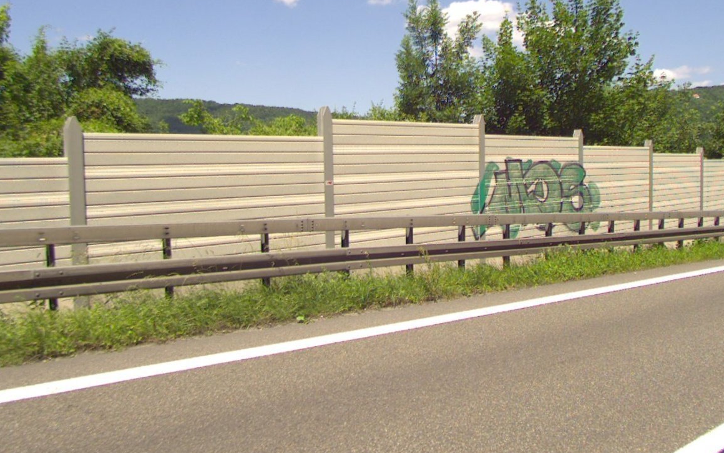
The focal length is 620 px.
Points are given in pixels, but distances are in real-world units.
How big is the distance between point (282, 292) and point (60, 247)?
114 inches

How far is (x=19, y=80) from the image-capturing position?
13.7m

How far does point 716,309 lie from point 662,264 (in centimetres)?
607

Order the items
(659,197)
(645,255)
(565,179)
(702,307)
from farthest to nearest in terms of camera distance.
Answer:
(659,197), (565,179), (645,255), (702,307)

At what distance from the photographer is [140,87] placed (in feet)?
49.9

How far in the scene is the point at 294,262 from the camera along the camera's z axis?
8269 mm

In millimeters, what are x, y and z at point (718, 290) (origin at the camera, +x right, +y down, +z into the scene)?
(5791, 986, 10072)

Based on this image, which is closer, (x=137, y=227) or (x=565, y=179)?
(x=137, y=227)

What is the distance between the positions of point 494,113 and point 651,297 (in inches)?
442

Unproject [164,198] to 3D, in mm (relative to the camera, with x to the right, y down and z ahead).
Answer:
(-2786, -387, 8761)

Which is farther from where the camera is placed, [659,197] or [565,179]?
[659,197]

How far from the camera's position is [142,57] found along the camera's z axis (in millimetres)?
14584

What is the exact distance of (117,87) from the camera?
47.3 ft

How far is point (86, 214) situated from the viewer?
8125 millimetres

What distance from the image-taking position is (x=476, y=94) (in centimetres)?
1910

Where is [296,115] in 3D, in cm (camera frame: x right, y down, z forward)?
(-174, -285, 1641)

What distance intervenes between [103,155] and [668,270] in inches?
428

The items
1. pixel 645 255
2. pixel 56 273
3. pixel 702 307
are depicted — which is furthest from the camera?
pixel 645 255

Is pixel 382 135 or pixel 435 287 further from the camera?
pixel 382 135

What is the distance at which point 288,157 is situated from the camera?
9.98 meters

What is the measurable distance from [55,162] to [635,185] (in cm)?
1513

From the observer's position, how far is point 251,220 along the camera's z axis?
8061mm

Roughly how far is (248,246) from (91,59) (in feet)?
24.2
